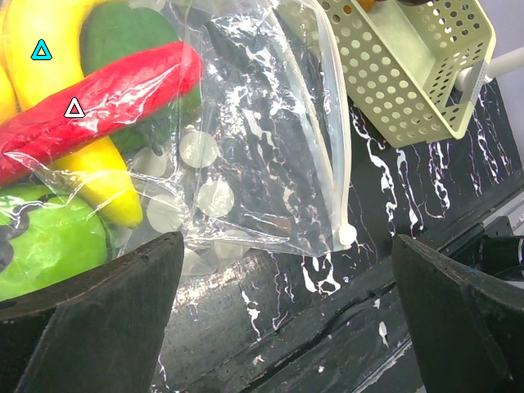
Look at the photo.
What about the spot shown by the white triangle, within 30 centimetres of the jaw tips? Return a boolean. true
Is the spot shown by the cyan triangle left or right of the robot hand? left
